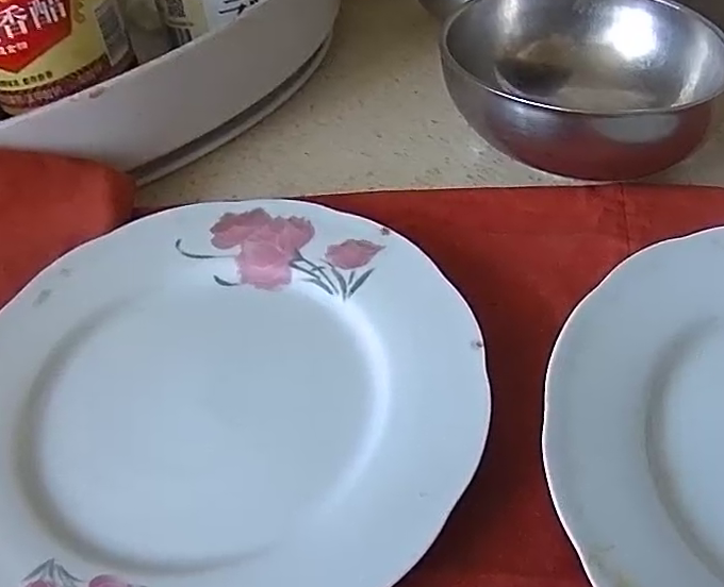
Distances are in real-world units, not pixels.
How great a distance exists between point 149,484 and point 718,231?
0.203m

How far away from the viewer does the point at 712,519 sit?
191mm

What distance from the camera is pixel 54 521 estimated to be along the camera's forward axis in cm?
21.2

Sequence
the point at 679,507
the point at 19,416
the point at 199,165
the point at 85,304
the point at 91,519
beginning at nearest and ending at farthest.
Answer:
the point at 679,507 → the point at 91,519 → the point at 19,416 → the point at 85,304 → the point at 199,165

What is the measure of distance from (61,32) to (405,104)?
0.158 metres

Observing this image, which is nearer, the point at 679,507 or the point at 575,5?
the point at 679,507

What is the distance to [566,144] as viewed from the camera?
0.268 metres

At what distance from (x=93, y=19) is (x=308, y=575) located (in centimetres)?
23.4

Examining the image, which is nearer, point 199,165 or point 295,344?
point 295,344

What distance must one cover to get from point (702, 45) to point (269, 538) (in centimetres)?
25.3

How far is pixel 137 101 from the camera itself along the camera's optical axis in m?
0.311

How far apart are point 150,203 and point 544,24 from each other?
18.4 cm

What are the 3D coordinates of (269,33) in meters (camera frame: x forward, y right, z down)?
(0.342, -0.040, -0.117)

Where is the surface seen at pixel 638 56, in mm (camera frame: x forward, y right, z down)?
(313, 115, -103)

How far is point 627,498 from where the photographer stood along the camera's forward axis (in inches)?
7.61

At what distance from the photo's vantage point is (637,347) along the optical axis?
228 mm

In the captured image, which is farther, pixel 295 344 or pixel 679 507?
pixel 295 344

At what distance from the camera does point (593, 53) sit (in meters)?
0.317

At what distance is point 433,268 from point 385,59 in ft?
0.591

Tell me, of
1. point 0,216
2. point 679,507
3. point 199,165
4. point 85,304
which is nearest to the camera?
point 679,507

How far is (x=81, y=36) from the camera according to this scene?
11.69 inches

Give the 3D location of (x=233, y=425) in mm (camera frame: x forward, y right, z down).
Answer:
(234, -38, 39)

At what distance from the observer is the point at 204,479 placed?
0.725ft
